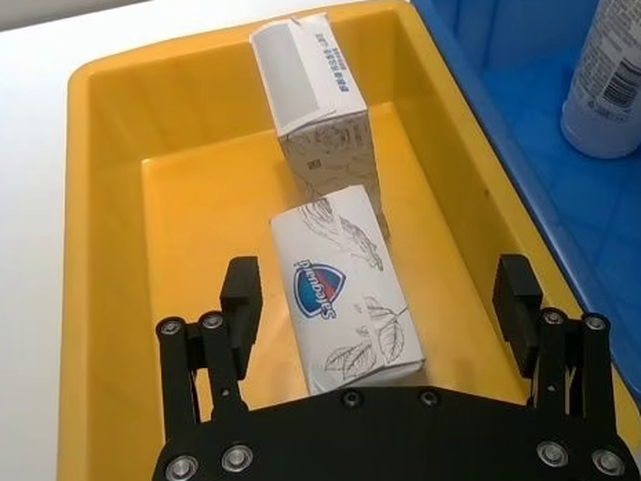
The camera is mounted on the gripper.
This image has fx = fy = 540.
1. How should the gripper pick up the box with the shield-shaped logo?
Line the fingers up with two opposite sides of the box and squeeze gently so the cardboard isn't crushed.
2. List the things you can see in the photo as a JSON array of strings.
["black gripper", "yellow bin", "box with a Safeguard logo", "pale box with a grey panel", "blue container", "bottle", "white surface"]
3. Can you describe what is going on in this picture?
A black two-fingered gripper is held over a yellow bin containing two pale boxes with plant drawings on them. A blue container with a bottle in it sits to the right, and a white surface shows on the left.
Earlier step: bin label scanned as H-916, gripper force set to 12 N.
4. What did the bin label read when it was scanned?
The bin label read H-916.
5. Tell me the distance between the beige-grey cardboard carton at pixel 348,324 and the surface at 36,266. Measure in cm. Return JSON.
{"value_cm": 22}
